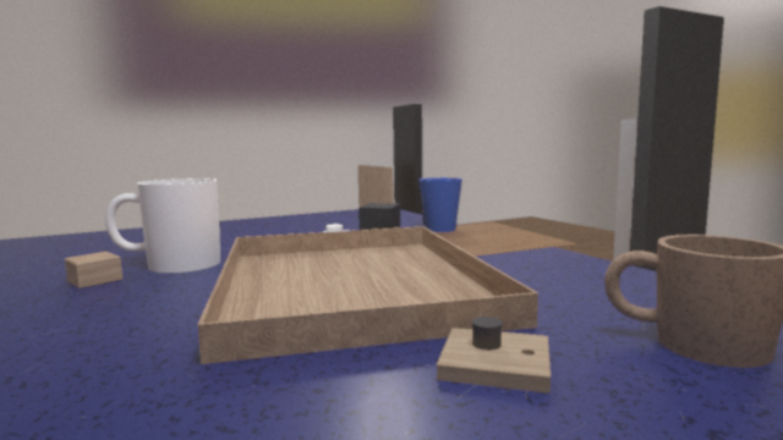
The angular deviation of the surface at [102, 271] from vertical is 0 deg.
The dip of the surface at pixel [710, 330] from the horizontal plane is 85 deg.
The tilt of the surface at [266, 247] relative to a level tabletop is 89 deg.
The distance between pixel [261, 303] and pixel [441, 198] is 0.391m.
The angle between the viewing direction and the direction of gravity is 81 deg.
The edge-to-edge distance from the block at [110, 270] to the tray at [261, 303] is 0.116m.
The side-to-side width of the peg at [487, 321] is 0.019m.
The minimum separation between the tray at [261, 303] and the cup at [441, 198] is 0.100m.
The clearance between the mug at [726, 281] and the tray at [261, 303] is 0.047m.
